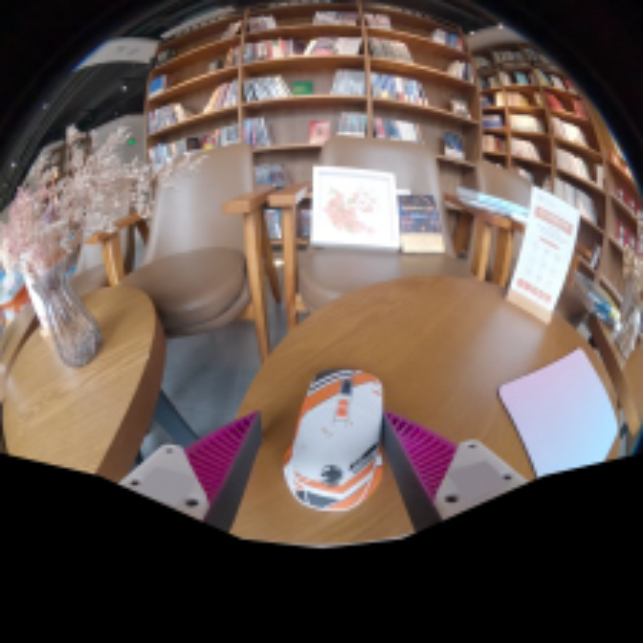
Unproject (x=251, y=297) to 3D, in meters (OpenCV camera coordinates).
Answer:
(-0.204, -0.067, 0.706)

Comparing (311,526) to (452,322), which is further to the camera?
(452,322)

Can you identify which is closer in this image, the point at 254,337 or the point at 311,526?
the point at 311,526

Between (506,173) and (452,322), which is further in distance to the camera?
(506,173)

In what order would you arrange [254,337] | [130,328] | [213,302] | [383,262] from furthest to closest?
[254,337] → [383,262] → [213,302] → [130,328]

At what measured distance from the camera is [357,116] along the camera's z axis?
1.210 metres

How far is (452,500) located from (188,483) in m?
0.098

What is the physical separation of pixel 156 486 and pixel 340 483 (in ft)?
0.339

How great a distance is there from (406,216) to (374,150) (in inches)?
11.33

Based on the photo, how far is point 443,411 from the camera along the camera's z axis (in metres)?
0.202

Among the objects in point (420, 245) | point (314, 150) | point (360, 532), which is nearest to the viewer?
point (360, 532)

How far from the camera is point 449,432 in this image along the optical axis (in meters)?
0.185

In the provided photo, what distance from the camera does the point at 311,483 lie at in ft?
0.423

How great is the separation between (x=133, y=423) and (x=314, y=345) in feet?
0.749

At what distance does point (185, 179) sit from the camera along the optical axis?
75.1 centimetres

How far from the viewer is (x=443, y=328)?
0.975 feet

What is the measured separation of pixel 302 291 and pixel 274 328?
1.980 ft

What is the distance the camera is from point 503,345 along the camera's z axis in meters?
0.266

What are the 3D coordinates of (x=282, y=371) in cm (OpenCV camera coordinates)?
(-3.9, 5.2, 24.8)

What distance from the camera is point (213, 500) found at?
6.6 centimetres

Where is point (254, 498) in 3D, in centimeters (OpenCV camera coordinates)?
(-5.0, 13.2, 14.6)

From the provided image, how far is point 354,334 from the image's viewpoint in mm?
292

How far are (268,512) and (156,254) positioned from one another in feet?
3.325
